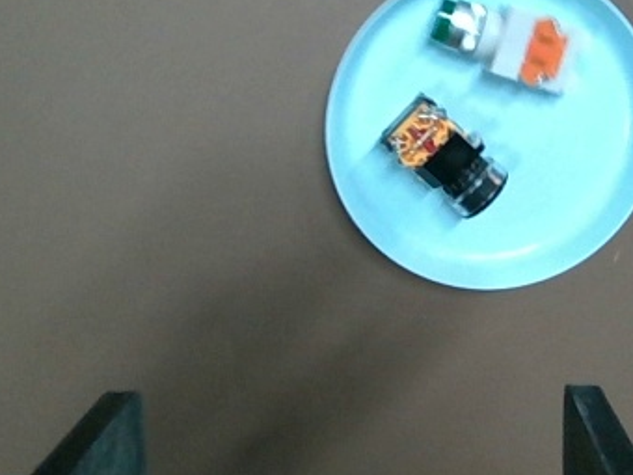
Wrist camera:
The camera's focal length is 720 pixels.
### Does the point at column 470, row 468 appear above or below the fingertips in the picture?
below

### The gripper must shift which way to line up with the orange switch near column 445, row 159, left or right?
right

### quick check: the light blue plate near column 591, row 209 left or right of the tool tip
right

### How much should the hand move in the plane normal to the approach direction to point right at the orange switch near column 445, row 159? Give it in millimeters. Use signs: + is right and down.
[32, -29]

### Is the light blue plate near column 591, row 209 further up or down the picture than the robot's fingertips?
up

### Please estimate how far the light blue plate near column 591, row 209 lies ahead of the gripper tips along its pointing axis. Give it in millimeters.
254

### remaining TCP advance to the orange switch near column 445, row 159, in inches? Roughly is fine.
9

